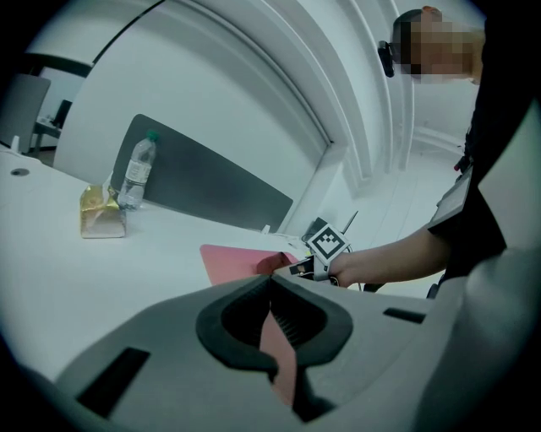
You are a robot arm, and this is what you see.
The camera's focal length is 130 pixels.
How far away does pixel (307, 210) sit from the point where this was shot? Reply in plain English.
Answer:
Maybe 47.1 inches.
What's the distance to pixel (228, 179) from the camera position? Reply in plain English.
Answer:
Around 18.5 inches.
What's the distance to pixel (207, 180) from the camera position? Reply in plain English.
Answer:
About 16.6 inches.
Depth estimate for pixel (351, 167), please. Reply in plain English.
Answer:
53.3 inches or so.
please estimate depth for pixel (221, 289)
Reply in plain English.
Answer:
2.9 inches.
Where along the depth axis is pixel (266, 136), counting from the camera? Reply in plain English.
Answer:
Estimated at 30.3 inches.
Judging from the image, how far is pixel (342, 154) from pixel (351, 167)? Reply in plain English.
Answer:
About 14.3 inches apart.
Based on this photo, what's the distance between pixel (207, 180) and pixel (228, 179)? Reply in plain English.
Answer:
Close to 3.2 inches.
